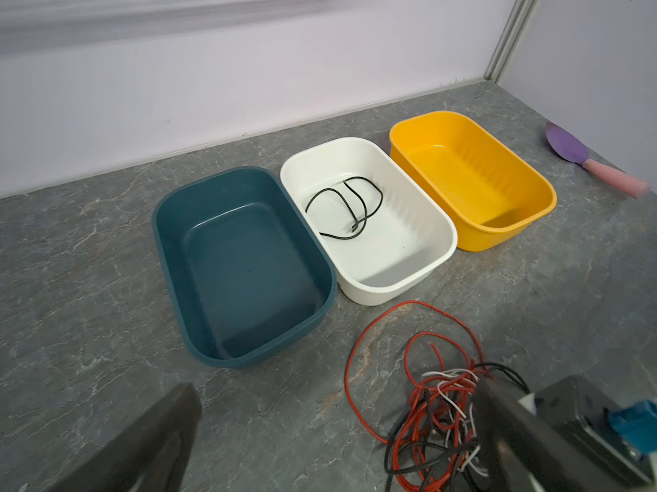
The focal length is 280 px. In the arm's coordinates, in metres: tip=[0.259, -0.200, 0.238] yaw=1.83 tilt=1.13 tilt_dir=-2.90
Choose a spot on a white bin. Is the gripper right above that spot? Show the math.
White bin: at (405, 241)
Going straight down, the gripper lands at: (319, 450)
Gap right in the image: about 0.123 m
Gap up in the image: about 0.235 m
Image right, in the arm's axes = (cos(yaw), sin(yaw)) = (cos(1.83), sin(1.83)) = (-0.256, 0.967)
Image up, in the arm's axes = (-sin(yaw), cos(yaw)) = (-0.967, -0.256)
Move = gap right * image right + gap up * image up = 0.123 * (-0.256, 0.967) + 0.235 * (-0.967, -0.256) = (-0.259, 0.059) m
Target = tip + move = (0.259, -0.200) + (-0.259, 0.059) = (0.000, -0.141) m
Length of the move = sqrt((-0.259)^2 + 0.059^2) = 0.266 m
Lined up (within 0.02 m)? 0.266 >= 0.02, so no
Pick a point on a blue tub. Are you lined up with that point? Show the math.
Blue tub: at (249, 274)
Going straight down, the gripper lands at: (319, 450)
Gap right in the image: about -0.097 m
Gap up in the image: about 0.182 m
Image right, in the arm's axes = (cos(yaw), sin(yaw)) = (cos(1.83), sin(1.83)) = (-0.256, 0.967)
Image up, in the arm's axes = (-sin(yaw), cos(yaw)) = (-0.967, -0.256)
Move = gap right * image right + gap up * image up = -0.097 * (-0.256, 0.967) + 0.182 * (-0.967, -0.256) = (-0.151, -0.140) m
Target = tip + move = (0.259, -0.200) + (-0.151, -0.140) = (0.108, -0.340) m
Length of the move = sqrt((-0.151)^2 + (-0.140)^2) = 0.206 m
Lined up (within 0.02 m)? 0.206 >= 0.02, so no
